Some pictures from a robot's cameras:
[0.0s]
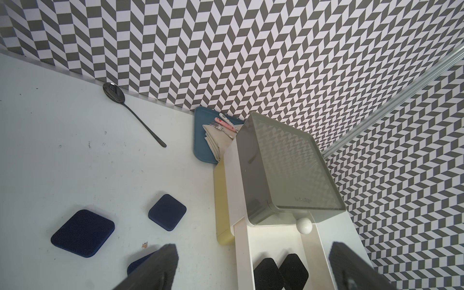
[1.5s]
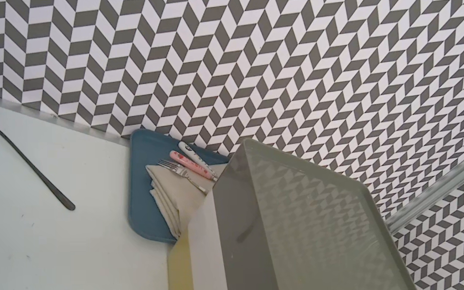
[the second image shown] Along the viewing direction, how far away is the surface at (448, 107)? The surface at (448, 107) lies at roughly 0.727 m from the camera.
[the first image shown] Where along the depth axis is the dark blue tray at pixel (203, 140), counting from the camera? Seen from the camera, the dark blue tray at pixel (203, 140) lies at a depth of 0.506 m.
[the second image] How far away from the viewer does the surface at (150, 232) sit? The surface at (150, 232) sits 0.460 m from the camera.
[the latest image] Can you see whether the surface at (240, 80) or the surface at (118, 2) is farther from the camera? Between the surface at (240, 80) and the surface at (118, 2), the one lying at greater depth is the surface at (240, 80).
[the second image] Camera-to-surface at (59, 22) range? Seen from the camera, the surface at (59, 22) lies at a depth of 0.468 m.
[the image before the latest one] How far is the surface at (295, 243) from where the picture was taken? The estimated depth of the surface at (295, 243) from the camera is 0.382 m.
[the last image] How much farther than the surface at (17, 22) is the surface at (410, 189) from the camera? The camera's distance to the surface at (410, 189) is greater than its distance to the surface at (17, 22) by 0.436 m.
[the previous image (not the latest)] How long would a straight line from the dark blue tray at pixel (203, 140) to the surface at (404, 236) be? The vector from the dark blue tray at pixel (203, 140) to the surface at (404, 236) has a length of 0.846 m.
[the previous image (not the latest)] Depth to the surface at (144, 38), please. The image puts the surface at (144, 38) at a depth of 0.389 m.
